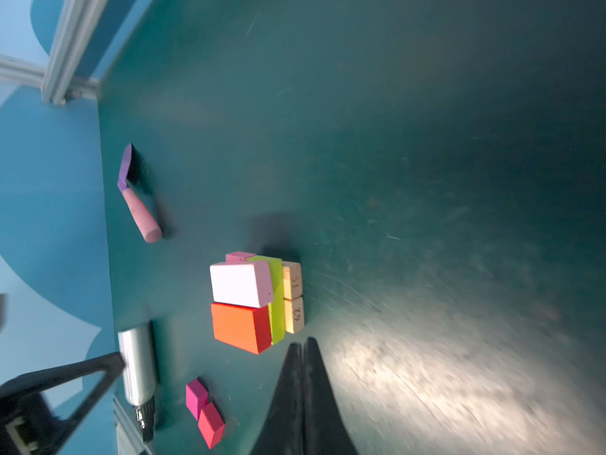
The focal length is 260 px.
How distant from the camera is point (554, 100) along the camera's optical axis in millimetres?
111

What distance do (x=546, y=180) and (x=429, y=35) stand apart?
9.1 cm

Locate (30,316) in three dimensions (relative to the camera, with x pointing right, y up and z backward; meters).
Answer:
(-0.594, -0.181, -0.551)

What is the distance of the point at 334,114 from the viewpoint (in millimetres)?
180

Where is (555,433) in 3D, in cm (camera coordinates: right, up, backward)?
(11.4, -8.7, -12.6)

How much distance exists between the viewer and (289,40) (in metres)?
0.198

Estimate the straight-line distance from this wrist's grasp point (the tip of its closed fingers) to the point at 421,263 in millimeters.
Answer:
96

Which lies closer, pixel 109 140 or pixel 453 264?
pixel 453 264

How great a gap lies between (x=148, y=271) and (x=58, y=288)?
0.319m

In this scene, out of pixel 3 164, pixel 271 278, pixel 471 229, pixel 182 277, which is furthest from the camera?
pixel 3 164

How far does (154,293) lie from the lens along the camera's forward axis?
0.438 metres

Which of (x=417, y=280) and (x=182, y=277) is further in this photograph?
(x=182, y=277)

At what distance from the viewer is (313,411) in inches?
2.65

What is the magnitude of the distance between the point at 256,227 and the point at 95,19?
35.9 centimetres

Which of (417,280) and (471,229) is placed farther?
(417,280)

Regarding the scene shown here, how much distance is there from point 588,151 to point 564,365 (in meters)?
0.088

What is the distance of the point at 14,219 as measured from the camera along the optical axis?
0.520m

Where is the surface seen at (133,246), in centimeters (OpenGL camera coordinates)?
(-32.8, -3.3, -48.7)

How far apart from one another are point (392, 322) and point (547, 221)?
9.4cm

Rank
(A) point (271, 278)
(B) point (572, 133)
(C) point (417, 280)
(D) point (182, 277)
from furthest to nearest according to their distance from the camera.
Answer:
(D) point (182, 277) → (A) point (271, 278) → (C) point (417, 280) → (B) point (572, 133)

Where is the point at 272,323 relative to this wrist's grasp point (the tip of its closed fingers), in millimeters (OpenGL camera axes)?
(-20, -24, -104)

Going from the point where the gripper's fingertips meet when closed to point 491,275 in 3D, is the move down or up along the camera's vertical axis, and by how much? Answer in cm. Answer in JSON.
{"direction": "up", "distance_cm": 2.1}

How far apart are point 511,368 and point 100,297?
30.95 inches

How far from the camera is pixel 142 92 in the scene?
401mm

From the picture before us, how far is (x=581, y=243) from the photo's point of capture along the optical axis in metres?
0.112

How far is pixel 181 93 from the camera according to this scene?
12.60 inches

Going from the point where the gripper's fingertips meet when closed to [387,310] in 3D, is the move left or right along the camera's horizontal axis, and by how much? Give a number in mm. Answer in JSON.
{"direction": "right", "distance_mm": 58}
